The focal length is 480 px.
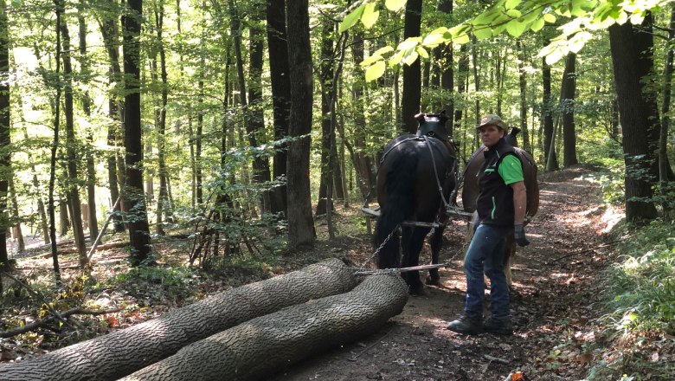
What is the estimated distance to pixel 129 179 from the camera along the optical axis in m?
10.6

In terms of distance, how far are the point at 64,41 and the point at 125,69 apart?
53.9 inches

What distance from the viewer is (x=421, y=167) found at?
627 centimetres

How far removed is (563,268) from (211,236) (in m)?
5.80

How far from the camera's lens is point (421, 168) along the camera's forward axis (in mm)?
6270

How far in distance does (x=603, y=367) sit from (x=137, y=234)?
9.01m

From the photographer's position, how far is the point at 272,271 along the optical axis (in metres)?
7.21

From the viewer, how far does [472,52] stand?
20.0 meters

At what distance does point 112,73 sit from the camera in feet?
30.2

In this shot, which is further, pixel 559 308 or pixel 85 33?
pixel 85 33

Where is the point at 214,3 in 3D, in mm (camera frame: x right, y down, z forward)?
(-2859, -4344, 11188)

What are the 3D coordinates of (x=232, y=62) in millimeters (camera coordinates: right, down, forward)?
(-2804, -3404, 12867)

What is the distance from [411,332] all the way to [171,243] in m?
3.93

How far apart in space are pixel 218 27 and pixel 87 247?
929cm

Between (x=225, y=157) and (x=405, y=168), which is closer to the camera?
(x=405, y=168)

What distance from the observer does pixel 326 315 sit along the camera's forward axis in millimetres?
4496

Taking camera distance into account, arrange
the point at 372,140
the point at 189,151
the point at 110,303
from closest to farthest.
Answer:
1. the point at 110,303
2. the point at 372,140
3. the point at 189,151

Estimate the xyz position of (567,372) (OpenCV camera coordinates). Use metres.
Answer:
(1.89, 1.50, 3.97)

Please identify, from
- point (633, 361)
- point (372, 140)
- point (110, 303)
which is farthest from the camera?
point (372, 140)

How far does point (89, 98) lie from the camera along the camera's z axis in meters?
10.5

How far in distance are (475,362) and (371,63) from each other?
3.22m

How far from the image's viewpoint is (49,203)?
26.7ft

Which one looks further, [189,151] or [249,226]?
[189,151]
